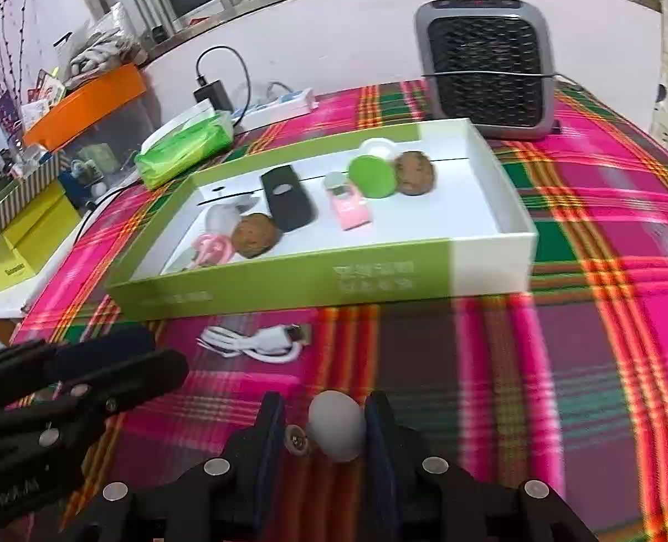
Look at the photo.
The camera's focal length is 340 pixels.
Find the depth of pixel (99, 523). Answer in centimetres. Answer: 4.4 cm
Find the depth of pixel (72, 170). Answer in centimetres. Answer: 53.2 cm
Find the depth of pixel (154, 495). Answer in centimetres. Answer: 6.1 cm
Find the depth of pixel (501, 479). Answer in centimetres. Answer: 9.1 cm
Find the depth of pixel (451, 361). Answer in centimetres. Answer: 13.1 cm
